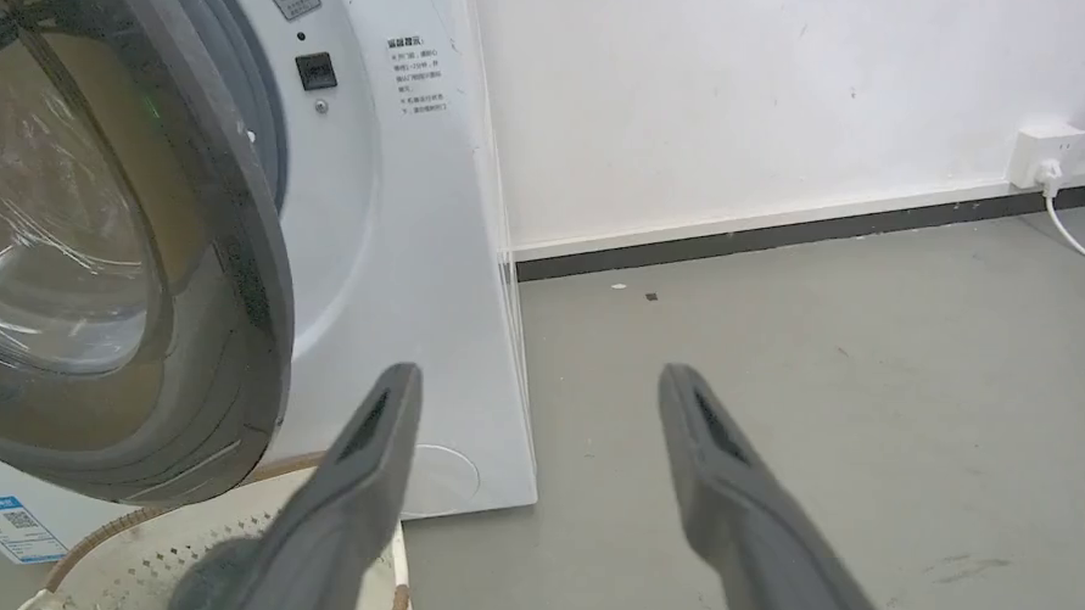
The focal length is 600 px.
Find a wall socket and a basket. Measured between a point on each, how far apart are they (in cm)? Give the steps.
Wall socket: at (1047, 141), depth ~ 94.5 cm
Basket: at (100, 600), depth ~ 52.3 cm
Gap in the image plane ~ 135.3 cm
Depth gap = 94.5 - 52.3 = 42.2 cm
Distance = sqrt(gap in the image plane**2 + depth gap**2) = sqrt(135.3**2 + 42.2**2) = 141.7 cm
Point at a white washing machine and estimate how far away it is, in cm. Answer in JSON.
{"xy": [295, 168], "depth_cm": 43.2}
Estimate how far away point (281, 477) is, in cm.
57.1
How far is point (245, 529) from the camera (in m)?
0.577
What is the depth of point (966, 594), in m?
0.543
